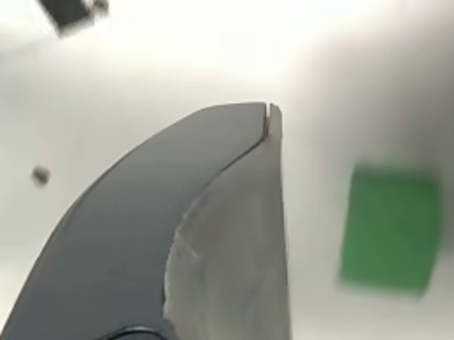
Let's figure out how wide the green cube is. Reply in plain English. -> The green cube is approximately 4.5 cm in width.
